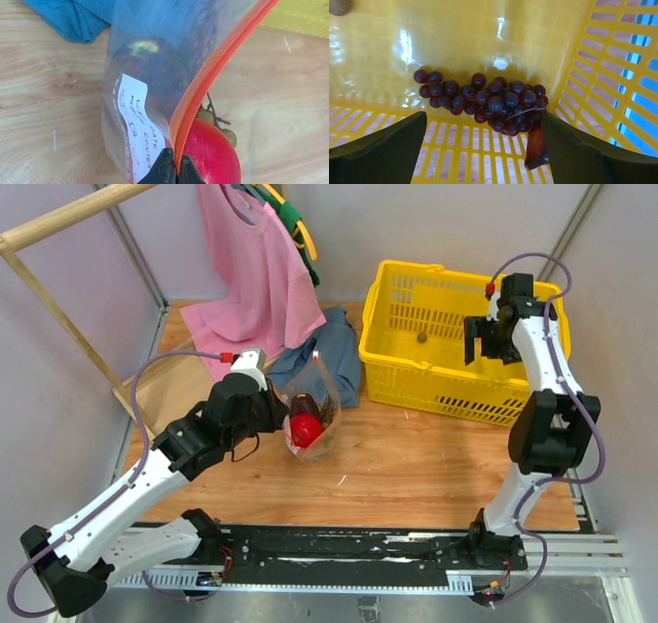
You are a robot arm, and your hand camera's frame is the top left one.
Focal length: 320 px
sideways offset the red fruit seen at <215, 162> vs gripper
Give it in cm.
2.4 cm right
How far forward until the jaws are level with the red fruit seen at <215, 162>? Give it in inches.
1.1 in
